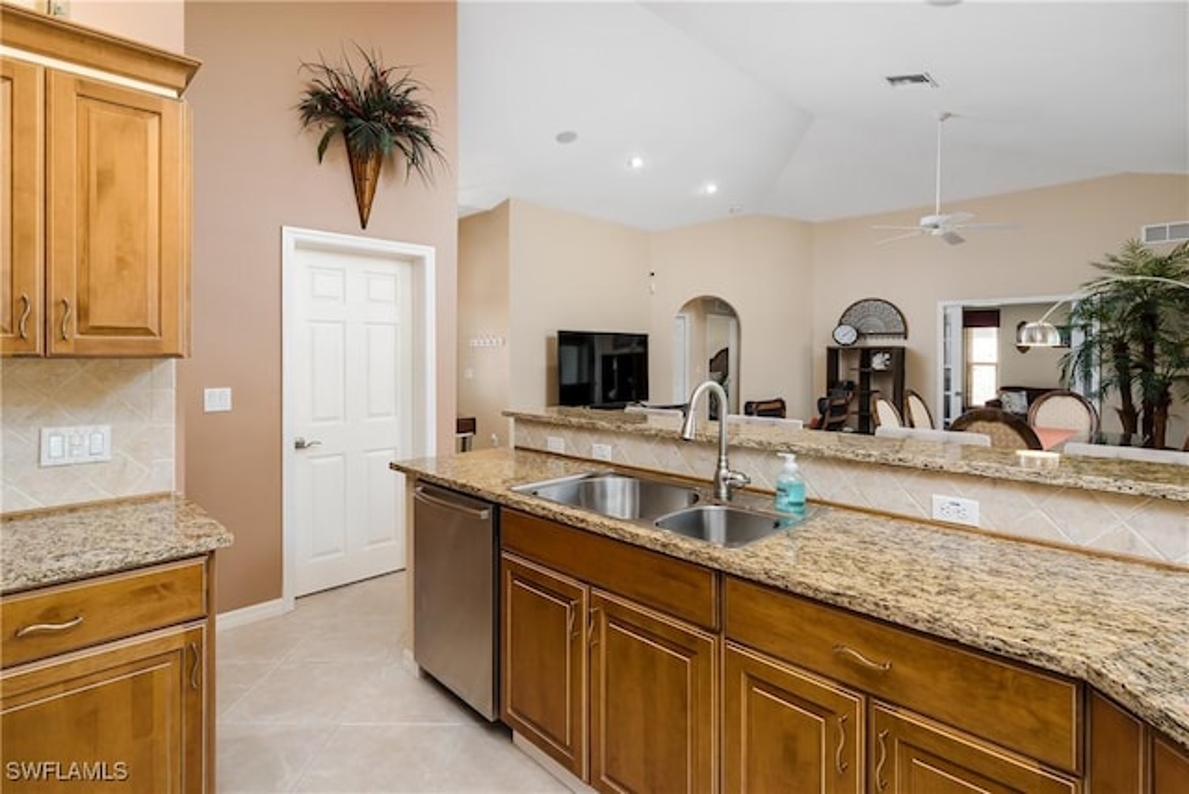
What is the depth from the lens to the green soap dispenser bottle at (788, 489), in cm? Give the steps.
Edges: (790, 452), (790, 516)
Real size across the view ≈ 19.6 cm
Apparent size = 516 − 452 = 64 px
Focal length ≈ 620 px
Depth = focal length × real size ÷ apparent size = 620 × 19.6 ÷ 64 = 189.9 cm
